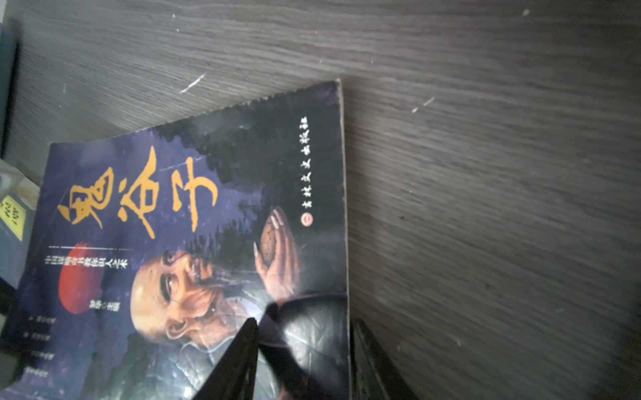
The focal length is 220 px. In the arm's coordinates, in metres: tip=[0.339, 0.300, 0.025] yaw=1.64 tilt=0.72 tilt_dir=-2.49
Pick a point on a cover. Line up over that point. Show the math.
Cover: at (208, 242)
Where the gripper would land: (304, 330)
Error right in the picture ≈ -0.048 m
Error up in the picture ≈ 0.033 m
Picture right, in the arm's axes = (cos(yaw), sin(yaw)) = (cos(1.64), sin(1.64)) = (-0.069, 0.998)
Picture up, in the arm's axes = (-sin(yaw), cos(yaw)) = (-0.998, -0.069)
Move = error right × picture right + error up × picture up = -0.048 × (-0.069, 0.998) + 0.033 × (-0.998, -0.069) = (-0.030, -0.050) m
Goal = tip + move = (0.339, 0.300) + (-0.030, -0.050) = (0.309, 0.250) m
Length of the move = √((-0.030)² + (-0.050)²) = 0.058 m
Lined up to begin with (within 0.02 m)? 0.058 ≥ 0.02, so no
